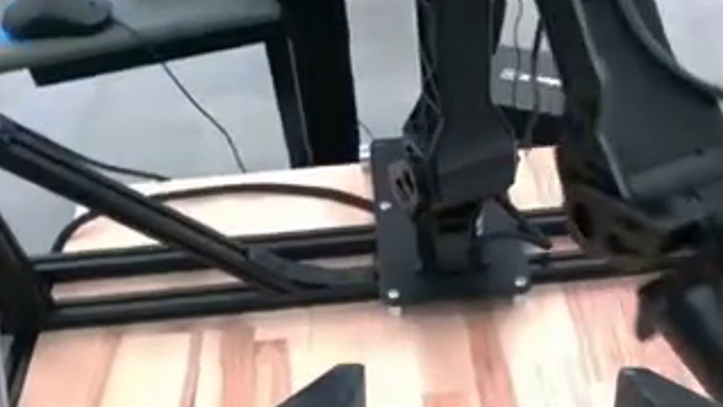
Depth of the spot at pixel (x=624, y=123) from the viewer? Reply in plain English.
About 31.0 centimetres from the camera.
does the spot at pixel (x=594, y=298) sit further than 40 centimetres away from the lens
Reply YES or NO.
YES
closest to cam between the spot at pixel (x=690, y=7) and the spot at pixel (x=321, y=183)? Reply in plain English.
It's the spot at pixel (x=321, y=183).
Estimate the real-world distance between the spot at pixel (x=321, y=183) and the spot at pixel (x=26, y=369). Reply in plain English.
It comes to 31.2 centimetres.
